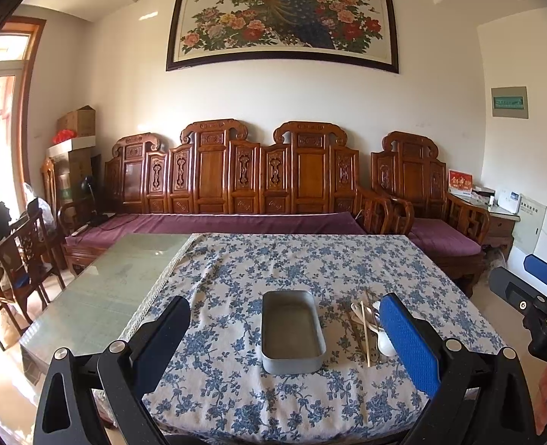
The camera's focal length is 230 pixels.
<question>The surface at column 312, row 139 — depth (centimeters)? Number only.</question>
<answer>157.0</answer>
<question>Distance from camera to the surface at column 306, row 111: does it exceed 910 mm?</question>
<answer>yes</answer>
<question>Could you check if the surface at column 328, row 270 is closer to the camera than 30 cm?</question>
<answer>no</answer>
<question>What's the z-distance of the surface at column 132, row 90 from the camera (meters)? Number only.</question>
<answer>1.497</answer>
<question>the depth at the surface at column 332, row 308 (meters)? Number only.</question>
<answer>0.565</answer>
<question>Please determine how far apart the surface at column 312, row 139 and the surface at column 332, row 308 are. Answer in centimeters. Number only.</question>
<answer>129.9</answer>
